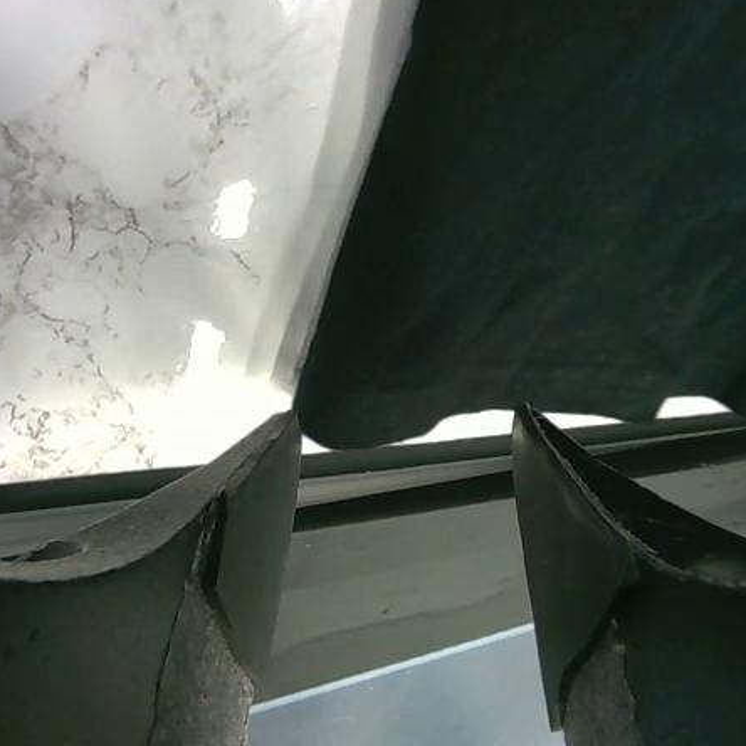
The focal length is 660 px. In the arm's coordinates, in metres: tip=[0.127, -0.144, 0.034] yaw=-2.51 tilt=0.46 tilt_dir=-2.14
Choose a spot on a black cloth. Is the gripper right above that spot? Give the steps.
Black cloth: at (656, 157)
Going straight down, the gripper lands at: (371, 378)
Error right in the image ≈ 0.077 m
Error up in the image ≈ 0.041 m
Image right, in the arm's axes = (cos(yaw), sin(yaw)) = (cos(-2.51), sin(-2.51)) = (-0.807, -0.590)
Image up, in the arm's axes = (-sin(yaw), cos(yaw)) = (0.590, -0.807)
Move = error right · image right + error up · image up = 0.077 · (-0.807, -0.590) + 0.041 · (0.590, -0.807) = (-0.038, -0.079) m
New position = tip + move = (0.127, -0.144) + (-0.038, -0.079) = (0.089, -0.223) m
Length of the move = √((-0.038)² + (-0.079)²) = 0.088 m
Lined up (within 0.02 m)? 0.088 ≥ 0.02, so no
